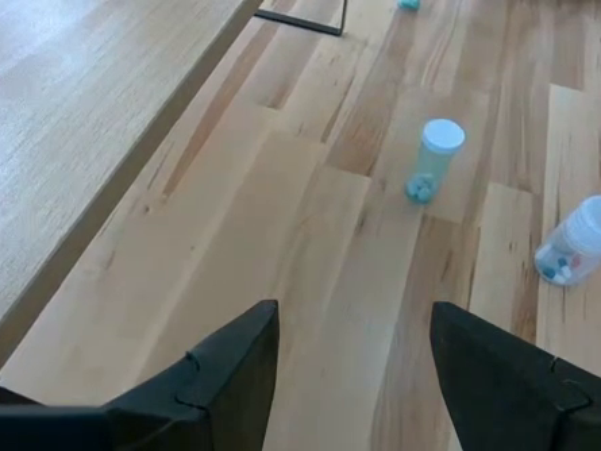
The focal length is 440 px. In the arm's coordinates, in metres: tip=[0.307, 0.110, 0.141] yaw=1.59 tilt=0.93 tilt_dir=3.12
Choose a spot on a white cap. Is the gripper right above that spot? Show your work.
White cap: pixel (445, 135)
Where the gripper would land: (328, 436)
Offset right in the image ≈ 0.073 m
Offset up in the image ≈ 0.170 m
Image right, in the arm's axes = (cos(yaw), sin(yaw)) = (cos(1.59), sin(1.59)) = (-0.019, 1.000)
Image up, in the arm's axes = (-sin(yaw), cos(yaw)) = (-1.000, -0.019)
Move = offset right * image right + offset up * image up = 0.073 * (-0.019, 1.000) + 0.170 * (-1.000, -0.019) = (-0.171, 0.070) m
New position = tip + move = (0.307, 0.110) + (-0.171, 0.070) = (0.136, 0.180) m
Distance to move = sqrt((-0.171)^2 + 0.070^2) = 0.185 m
Lined up (within 0.02 m)? 0.185 >= 0.02, so no
